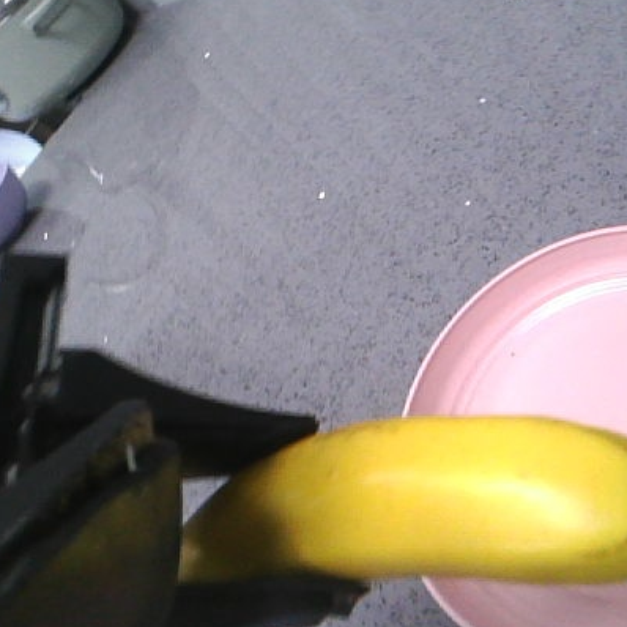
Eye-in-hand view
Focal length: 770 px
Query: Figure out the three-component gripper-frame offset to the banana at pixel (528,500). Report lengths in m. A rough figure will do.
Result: 0.02 to the right; 0.04 down; 0.04 forward
